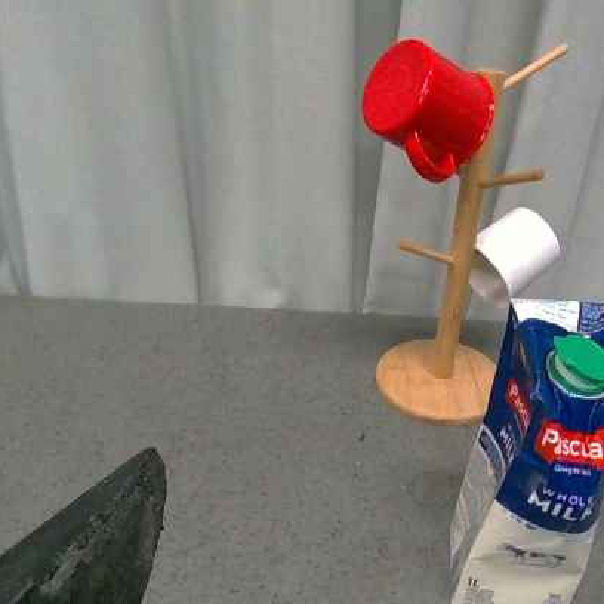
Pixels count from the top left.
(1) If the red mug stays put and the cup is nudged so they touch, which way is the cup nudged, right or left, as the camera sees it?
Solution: Left.
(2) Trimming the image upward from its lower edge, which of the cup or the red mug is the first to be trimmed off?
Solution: The cup.
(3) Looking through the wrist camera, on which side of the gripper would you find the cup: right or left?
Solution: Right.
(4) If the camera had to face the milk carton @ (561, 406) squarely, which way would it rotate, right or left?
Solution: Right.
